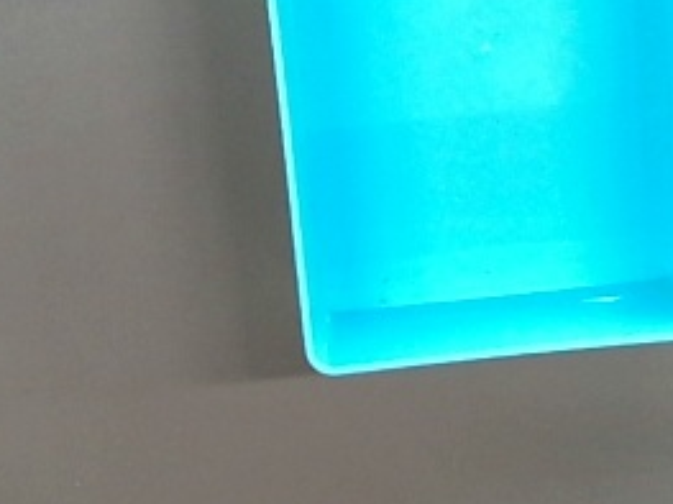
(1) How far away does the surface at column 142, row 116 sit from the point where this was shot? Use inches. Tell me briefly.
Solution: That's 23.7 inches.
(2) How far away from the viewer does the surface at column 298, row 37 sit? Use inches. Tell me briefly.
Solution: 23.6 inches, roughly.
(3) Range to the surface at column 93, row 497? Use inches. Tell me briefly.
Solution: 25.2 inches.
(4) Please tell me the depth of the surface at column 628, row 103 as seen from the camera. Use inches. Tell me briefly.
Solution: Depth: 24.2 inches.
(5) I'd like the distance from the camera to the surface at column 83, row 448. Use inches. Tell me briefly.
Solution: About 24.9 inches from the camera.
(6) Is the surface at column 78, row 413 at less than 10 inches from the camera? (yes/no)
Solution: No
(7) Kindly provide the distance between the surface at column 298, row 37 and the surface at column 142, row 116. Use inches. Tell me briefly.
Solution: Straight line: 4.2 inches.
